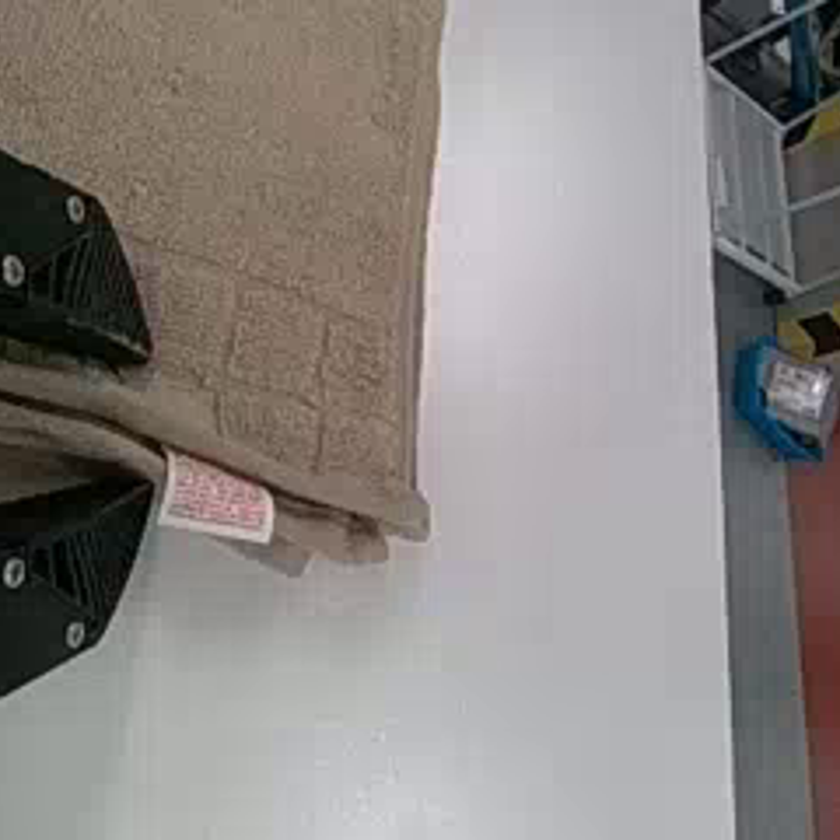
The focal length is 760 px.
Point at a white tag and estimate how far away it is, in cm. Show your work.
Location: (218, 498)
Endpoints: (165, 488), (274, 513)
Span in pixels = √((274 − 165)² + (513 − 488)²) = 112 px
Actual span ≈ 3.0 cm
Distance from the camera = focal length × actual span / span in pixels = 760 × 3.0 / 112 = 20.4 cm
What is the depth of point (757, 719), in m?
1.780
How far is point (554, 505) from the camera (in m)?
0.296
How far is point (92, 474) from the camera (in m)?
0.192
